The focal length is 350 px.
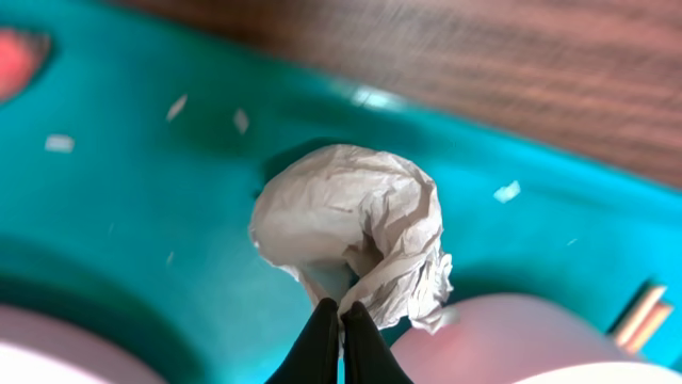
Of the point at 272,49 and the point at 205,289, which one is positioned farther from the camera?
the point at 205,289

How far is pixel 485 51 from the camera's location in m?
0.11

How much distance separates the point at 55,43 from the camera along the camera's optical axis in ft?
0.28

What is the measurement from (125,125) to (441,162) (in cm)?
9.7

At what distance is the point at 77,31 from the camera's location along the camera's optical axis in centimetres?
8.5

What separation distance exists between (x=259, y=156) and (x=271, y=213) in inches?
0.75

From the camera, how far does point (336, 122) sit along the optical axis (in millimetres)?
105

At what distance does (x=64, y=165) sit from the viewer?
10.1 cm

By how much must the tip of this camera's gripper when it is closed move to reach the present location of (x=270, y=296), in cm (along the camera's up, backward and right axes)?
(-0.4, -3.3, -2.6)

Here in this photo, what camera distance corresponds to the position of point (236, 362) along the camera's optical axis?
13.9 cm

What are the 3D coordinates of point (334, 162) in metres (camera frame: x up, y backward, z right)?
(0.010, -0.108, -0.002)

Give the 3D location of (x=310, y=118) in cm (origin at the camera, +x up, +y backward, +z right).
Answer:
(2.2, -10.4, -0.9)

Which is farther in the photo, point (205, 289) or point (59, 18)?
point (205, 289)

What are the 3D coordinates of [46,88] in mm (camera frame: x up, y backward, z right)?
(28, -92, -79)

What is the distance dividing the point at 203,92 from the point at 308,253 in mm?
59

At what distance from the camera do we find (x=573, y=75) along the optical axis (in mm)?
112

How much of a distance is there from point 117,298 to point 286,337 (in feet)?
0.20

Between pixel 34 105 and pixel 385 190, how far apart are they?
0.10 m

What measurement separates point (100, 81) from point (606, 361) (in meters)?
0.16

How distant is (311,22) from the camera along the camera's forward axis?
9.7 centimetres

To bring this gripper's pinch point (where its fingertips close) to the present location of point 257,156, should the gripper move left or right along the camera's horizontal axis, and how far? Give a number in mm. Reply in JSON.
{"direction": "left", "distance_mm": 25}

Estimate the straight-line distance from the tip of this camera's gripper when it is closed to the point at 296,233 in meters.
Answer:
0.03

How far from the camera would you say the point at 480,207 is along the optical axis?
0.409 feet

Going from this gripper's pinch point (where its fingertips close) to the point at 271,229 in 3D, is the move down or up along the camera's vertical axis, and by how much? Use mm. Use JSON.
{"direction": "up", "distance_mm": 22}

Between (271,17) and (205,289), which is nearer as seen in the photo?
(271,17)
